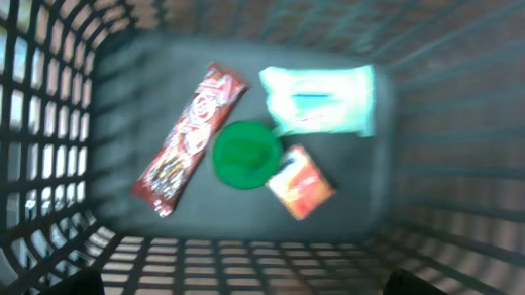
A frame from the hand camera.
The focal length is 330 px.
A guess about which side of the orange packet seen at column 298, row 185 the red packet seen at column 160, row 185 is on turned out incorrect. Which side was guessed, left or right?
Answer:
right
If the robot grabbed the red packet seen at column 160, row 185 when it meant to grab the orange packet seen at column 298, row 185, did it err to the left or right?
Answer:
left
